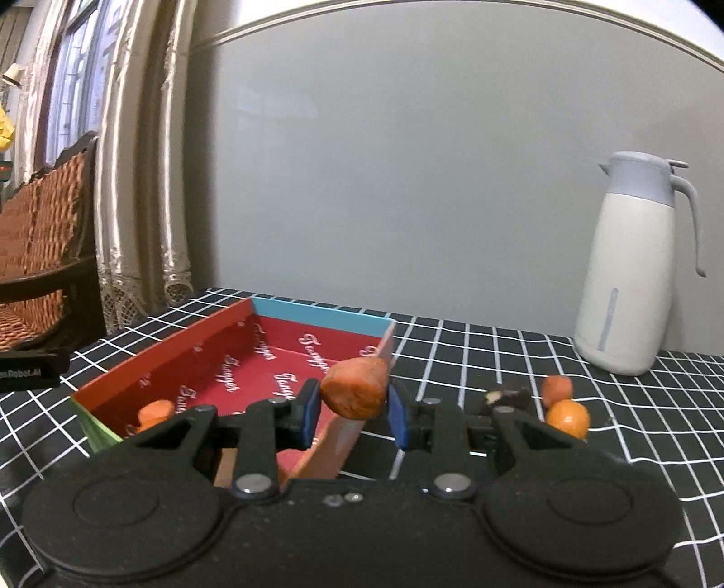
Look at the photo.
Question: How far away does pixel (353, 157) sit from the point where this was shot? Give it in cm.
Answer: 49.1 cm.

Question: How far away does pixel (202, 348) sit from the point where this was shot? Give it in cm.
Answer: 29.1 cm.

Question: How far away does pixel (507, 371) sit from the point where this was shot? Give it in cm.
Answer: 33.4 cm.

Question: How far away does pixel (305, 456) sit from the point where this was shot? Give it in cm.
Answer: 14.5 cm.

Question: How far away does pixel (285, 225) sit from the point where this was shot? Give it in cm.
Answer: 56.7 cm.

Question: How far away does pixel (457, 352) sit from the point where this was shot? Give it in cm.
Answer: 37.7 cm.

